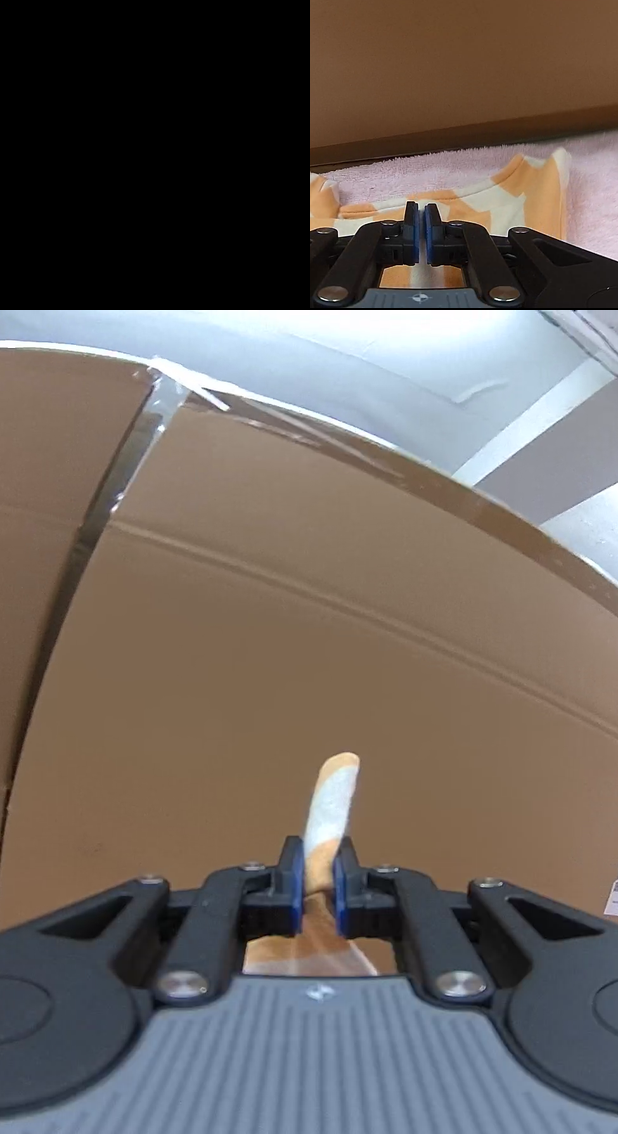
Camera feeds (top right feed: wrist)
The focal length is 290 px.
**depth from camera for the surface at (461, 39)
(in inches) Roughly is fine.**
6 inches

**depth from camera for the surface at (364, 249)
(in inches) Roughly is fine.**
3 inches

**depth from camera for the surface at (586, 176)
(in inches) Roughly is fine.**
7 inches

